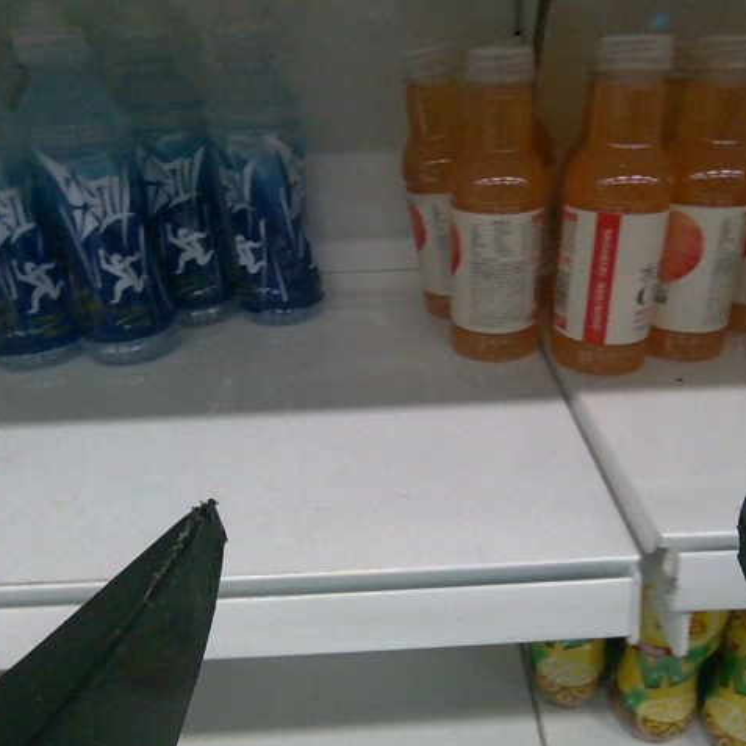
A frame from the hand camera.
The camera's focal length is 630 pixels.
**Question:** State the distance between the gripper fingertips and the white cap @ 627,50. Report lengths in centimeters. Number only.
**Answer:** 33.1

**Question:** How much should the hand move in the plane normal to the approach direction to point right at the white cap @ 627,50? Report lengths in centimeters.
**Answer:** right by 10.5, up by 5.7

